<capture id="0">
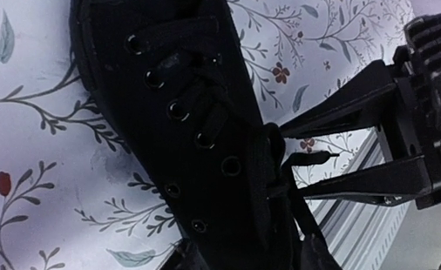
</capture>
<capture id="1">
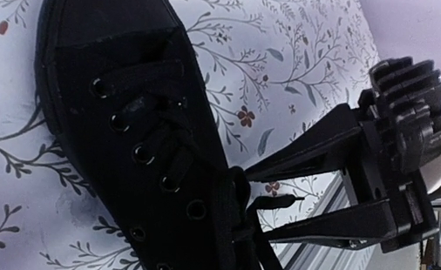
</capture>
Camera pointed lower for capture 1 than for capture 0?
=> No.
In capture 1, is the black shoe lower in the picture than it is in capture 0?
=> Yes.
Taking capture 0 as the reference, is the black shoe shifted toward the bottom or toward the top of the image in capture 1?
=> Toward the bottom.
